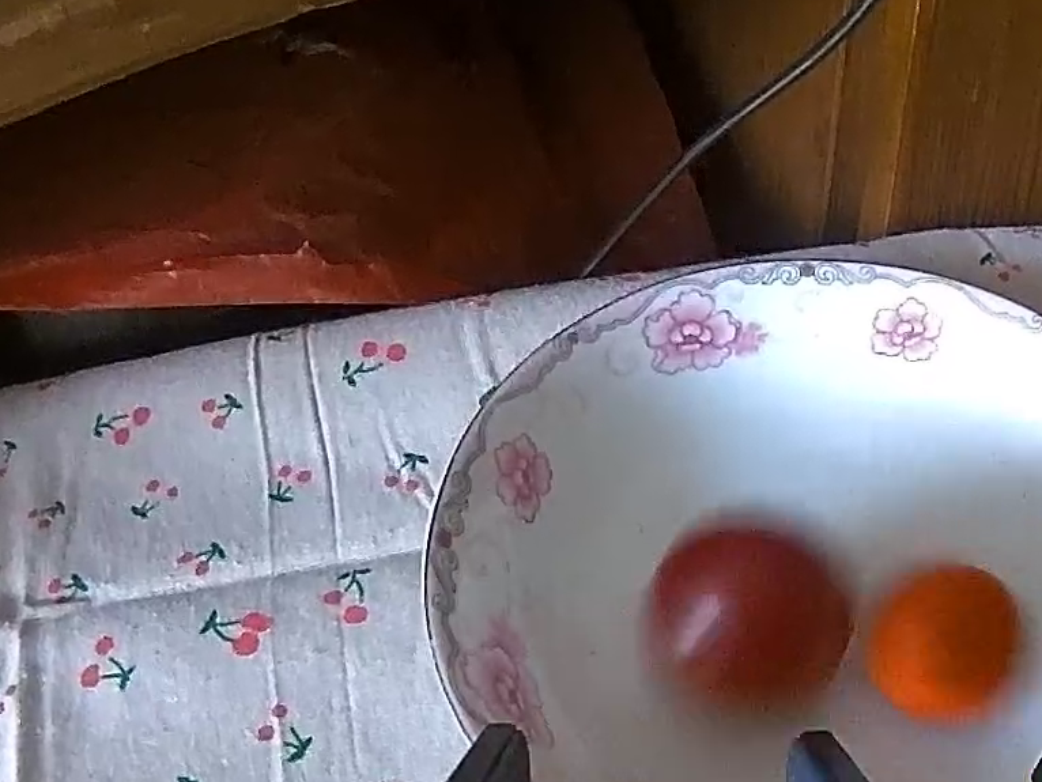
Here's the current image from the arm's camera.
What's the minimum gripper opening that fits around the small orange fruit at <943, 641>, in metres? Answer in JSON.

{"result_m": 0.034}

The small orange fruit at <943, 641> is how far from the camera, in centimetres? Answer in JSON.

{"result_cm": 19.8}

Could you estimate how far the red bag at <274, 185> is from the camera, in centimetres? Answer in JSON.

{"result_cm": 27.6}

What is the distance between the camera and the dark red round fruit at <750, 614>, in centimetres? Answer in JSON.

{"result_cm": 20.7}

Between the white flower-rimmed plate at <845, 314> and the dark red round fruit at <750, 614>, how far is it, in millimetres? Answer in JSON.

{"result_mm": 101}

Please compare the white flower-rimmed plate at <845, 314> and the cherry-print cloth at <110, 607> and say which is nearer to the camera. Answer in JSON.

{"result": "cherry-print cloth"}

